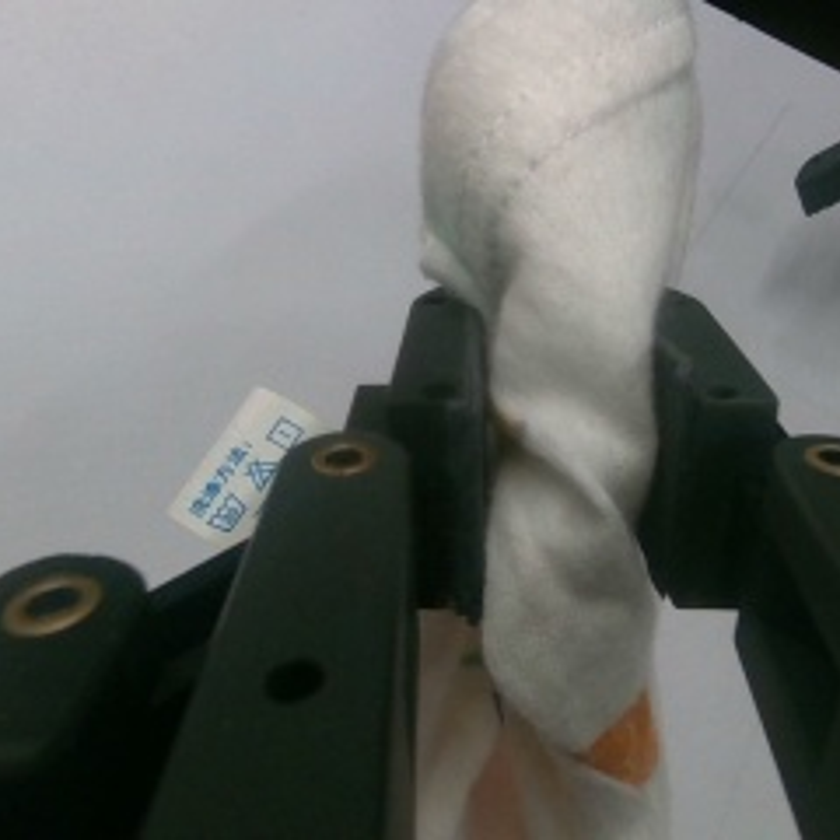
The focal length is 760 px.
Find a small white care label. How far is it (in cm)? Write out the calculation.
Location: (222, 498)
Endpoints: (200, 534), (293, 403)
Size in the image = √((293 - 200)² + (534 - 403)²) = 161 px
True size ≈ 4.8 cm
Depth = focal length · true size / size in the image = 760 · 4.8 / 161 = 22.7 cm
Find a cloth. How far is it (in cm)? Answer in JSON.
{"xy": [561, 96], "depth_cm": 8.9}
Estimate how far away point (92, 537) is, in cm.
20.3
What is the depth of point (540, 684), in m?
0.090
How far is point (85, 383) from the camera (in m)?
0.228
